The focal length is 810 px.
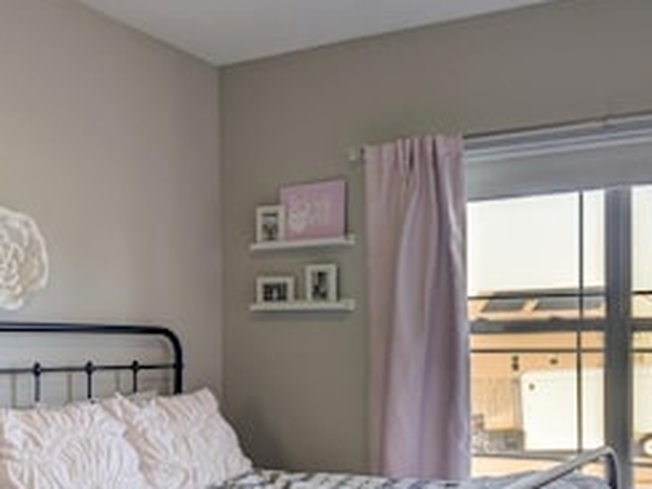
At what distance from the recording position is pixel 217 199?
14.1 ft

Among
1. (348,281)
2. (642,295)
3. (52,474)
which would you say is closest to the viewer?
(52,474)

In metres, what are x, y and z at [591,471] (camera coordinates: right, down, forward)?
(1.12, 0.95, 3.18)

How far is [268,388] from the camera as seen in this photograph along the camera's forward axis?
4009mm

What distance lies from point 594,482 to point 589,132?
1413mm

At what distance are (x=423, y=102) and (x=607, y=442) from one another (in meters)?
1.70

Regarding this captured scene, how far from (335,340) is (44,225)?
1336 millimetres

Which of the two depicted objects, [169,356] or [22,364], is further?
[169,356]

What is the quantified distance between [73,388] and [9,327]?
40 centimetres

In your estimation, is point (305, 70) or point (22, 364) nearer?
point (22, 364)

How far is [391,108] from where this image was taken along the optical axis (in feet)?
12.4

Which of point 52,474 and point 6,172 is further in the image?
point 6,172

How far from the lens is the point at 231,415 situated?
13.5 feet

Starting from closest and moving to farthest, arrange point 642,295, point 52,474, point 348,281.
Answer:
point 52,474
point 642,295
point 348,281

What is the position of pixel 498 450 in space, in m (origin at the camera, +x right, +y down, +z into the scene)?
(0.77, 0.92, 3.43)

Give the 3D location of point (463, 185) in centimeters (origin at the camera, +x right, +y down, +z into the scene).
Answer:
(61, -24, 351)

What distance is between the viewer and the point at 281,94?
4.16 m

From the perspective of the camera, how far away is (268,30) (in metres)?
3.89

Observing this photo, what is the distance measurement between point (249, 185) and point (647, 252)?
6.56 ft

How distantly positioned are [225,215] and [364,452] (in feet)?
4.70

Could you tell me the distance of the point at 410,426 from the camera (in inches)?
134

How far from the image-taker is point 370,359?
3638mm

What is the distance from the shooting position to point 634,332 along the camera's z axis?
10.4 feet
